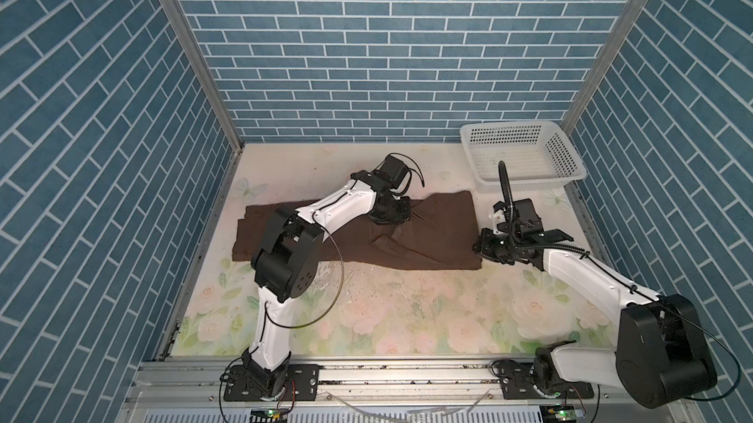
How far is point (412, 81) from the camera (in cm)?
106.9
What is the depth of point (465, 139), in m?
1.121
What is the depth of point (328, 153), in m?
1.213
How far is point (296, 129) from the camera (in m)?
1.228
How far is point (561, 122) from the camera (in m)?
1.209
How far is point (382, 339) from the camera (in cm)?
81.5
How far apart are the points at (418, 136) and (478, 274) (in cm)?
54.9
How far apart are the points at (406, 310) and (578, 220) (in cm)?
60.9
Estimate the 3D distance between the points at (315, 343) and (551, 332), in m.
0.576
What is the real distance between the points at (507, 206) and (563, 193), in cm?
48.9
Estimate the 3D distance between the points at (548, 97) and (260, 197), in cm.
100.4
